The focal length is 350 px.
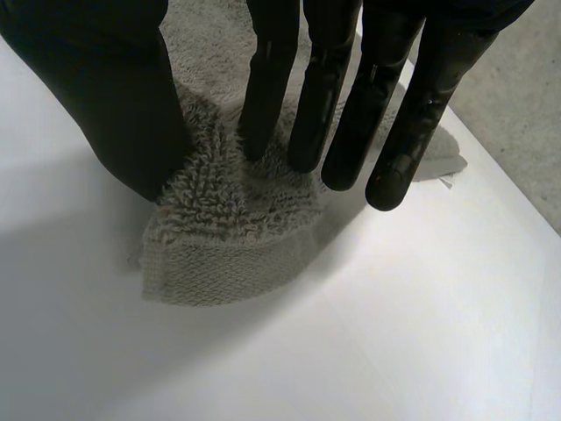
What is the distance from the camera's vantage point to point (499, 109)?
0.544 m

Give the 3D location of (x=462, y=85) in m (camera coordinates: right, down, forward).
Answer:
(0.306, -0.202, 0.567)

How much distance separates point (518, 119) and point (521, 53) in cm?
9.6

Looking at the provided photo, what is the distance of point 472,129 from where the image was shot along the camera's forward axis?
1.882 ft

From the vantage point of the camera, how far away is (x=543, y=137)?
20.39 inches

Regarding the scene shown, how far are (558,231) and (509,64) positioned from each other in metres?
0.271

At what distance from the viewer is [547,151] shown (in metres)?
0.519

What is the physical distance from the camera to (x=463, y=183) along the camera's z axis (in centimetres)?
45.7

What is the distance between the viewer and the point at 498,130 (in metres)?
0.551

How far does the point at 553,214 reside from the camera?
532 mm

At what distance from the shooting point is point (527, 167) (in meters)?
0.539

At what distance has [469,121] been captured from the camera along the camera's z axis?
57.3cm

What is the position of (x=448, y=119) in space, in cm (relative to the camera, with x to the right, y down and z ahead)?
(27.5, -14.1, 55.1)

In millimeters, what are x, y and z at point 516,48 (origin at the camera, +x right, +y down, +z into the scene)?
(359, -238, 513)
